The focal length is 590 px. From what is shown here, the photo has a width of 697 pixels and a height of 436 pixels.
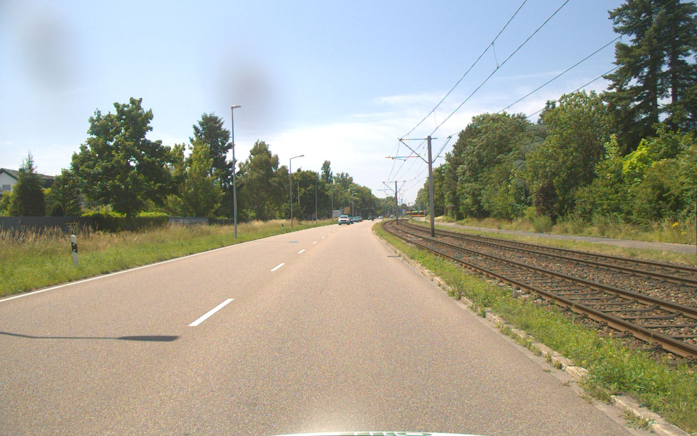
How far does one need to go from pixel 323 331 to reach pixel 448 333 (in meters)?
1.71

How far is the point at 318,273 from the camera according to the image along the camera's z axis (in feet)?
56.1

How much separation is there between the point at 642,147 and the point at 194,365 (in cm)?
3989

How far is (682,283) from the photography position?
12657 millimetres

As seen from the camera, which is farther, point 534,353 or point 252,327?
point 252,327

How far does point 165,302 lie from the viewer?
35.4ft

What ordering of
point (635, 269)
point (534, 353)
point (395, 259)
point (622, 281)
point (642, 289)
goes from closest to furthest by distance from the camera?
point (534, 353) < point (642, 289) < point (622, 281) < point (635, 269) < point (395, 259)

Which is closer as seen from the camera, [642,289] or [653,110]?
[642,289]

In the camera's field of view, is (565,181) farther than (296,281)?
Yes

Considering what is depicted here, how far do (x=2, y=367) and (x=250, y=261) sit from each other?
15.6 meters

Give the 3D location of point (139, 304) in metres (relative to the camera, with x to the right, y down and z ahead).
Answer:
(-3.90, 1.55, 10.64)

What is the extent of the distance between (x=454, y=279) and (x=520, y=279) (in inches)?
101

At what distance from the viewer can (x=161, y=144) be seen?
43465 millimetres

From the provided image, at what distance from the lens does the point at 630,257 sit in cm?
2003

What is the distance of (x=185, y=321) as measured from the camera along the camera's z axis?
8.82 metres

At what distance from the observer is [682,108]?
141 feet

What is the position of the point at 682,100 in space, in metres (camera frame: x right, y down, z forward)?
(24.30, -8.05, 43.39)

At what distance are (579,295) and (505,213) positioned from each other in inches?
2127

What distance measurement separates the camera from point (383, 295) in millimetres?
12063

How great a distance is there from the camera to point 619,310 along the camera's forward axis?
9.91 metres

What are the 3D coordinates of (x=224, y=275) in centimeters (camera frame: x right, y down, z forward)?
(-359, 162, 1626)

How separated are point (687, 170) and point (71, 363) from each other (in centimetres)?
2983

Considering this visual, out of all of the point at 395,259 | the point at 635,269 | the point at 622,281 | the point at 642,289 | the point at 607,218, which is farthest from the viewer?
the point at 607,218
